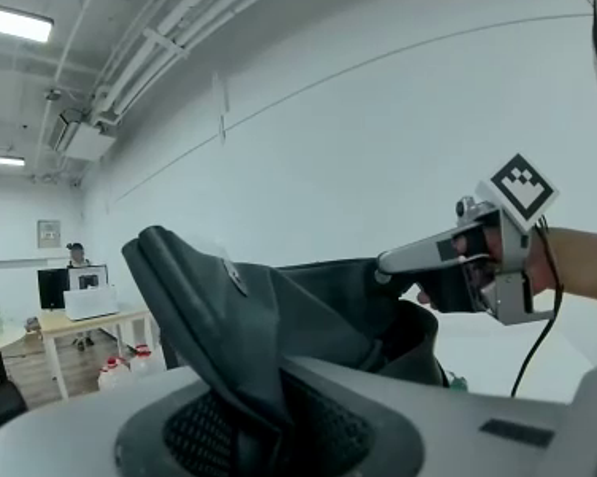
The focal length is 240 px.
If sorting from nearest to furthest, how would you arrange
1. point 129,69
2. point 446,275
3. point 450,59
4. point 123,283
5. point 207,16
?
point 446,275 < point 450,59 < point 207,16 < point 129,69 < point 123,283

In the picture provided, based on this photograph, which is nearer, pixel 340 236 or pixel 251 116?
pixel 340 236

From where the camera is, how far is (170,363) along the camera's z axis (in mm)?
783

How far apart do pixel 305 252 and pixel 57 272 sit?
9.989ft

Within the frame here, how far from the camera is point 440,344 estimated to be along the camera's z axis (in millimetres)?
1110

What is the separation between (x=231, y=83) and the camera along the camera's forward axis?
1756 mm

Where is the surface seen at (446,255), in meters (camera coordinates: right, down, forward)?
(0.142, 0.016, 0.217)

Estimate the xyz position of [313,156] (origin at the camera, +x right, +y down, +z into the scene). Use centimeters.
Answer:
(9.8, -49.4, 141.4)

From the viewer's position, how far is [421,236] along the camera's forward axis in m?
1.146

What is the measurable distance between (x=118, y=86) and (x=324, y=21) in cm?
188.4

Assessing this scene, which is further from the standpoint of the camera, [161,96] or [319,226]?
[161,96]

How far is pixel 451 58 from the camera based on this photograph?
1.012 m

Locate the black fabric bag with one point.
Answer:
[229,296]

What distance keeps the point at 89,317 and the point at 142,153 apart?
2.019 meters

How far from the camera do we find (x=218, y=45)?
184.3 centimetres

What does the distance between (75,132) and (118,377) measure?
9.950ft

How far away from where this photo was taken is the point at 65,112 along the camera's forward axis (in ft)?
6.294

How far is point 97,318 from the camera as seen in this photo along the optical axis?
175.4cm
